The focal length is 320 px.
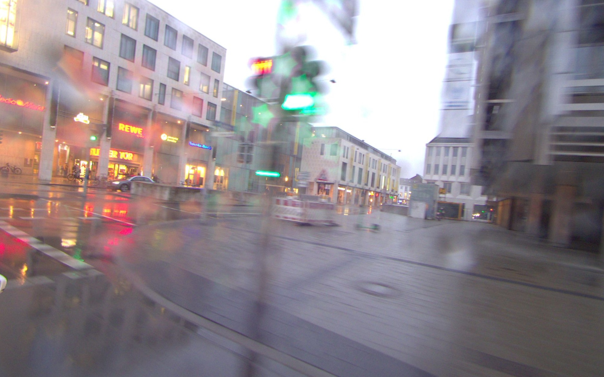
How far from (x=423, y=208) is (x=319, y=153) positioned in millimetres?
38140

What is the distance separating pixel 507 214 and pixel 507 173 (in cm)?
2330

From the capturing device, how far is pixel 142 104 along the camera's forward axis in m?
38.4

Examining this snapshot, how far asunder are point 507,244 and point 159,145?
1663 inches

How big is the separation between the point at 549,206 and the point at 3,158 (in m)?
52.9

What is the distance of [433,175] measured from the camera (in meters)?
60.0

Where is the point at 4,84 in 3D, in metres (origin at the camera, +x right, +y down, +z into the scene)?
(-27.78, -9.34, 30.50)

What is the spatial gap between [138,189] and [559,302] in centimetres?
2029

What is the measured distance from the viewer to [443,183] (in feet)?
194

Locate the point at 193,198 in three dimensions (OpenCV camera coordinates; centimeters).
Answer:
(-658, 61, 1941)

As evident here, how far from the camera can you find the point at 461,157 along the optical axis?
189ft

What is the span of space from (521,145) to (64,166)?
46.9 m

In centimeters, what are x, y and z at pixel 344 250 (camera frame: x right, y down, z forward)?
(114, 161, 853)

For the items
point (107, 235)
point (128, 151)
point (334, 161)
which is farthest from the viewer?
point (334, 161)

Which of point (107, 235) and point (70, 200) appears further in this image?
point (70, 200)

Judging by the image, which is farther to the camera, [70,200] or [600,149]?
[70,200]

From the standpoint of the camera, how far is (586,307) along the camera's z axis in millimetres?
5427

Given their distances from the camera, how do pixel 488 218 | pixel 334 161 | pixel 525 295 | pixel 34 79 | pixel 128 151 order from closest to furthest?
pixel 525 295
pixel 34 79
pixel 128 151
pixel 488 218
pixel 334 161

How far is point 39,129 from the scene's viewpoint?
3285 centimetres

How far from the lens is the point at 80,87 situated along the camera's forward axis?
108ft

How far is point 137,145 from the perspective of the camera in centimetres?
4167

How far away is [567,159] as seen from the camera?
31.8ft

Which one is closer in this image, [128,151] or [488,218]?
[128,151]
